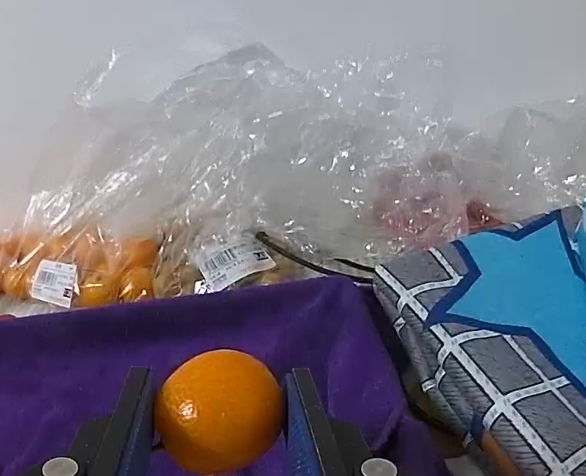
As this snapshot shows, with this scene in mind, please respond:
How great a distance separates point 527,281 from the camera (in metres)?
0.268

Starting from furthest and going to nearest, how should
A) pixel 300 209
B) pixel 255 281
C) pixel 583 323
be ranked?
pixel 300 209
pixel 255 281
pixel 583 323

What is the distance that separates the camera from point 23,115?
404 mm

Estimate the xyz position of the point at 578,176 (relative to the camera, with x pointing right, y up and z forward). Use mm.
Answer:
(263, 58, 368)

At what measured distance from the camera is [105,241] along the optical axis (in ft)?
1.255

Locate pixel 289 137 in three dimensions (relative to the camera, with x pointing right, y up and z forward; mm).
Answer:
(-1, 85, 391)

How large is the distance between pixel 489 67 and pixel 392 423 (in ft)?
1.161

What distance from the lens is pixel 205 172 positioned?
0.392 m

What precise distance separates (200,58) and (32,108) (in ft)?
0.584

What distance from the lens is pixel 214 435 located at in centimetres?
9.9

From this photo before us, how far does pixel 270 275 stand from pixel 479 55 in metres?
0.290

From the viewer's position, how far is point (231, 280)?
0.335 m

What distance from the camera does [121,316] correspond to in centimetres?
30.3

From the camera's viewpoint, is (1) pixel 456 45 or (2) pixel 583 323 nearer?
(2) pixel 583 323

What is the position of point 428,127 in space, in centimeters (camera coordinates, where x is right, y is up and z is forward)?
(11.7, 9.4, 38.1)

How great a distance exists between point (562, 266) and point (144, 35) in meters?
0.387

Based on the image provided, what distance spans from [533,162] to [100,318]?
0.387 m

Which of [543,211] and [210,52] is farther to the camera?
[210,52]

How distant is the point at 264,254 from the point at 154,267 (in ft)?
0.304

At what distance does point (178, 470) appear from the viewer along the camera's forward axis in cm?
21.7

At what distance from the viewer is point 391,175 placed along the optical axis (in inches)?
15.34

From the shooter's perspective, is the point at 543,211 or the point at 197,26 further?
the point at 197,26

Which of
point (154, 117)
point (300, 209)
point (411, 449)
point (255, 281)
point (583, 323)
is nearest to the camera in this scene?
point (411, 449)
